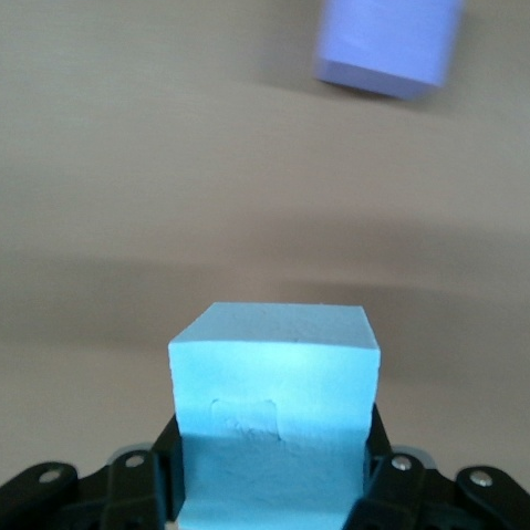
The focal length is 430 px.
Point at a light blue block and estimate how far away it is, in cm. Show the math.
Pixel: (274, 380)
Opposite edges: (177, 416), (370, 416)
Span in the image = 370 − 177 = 193 px
Real span ≈ 5.7 cm
Distance = focal length × real span / span in the image = 430 × 5.7 / 193 = 12.7 cm
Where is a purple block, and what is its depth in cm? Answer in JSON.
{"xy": [380, 45], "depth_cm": 21.0}
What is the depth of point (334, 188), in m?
0.284
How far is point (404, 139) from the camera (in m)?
0.279
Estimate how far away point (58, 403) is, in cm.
31.2
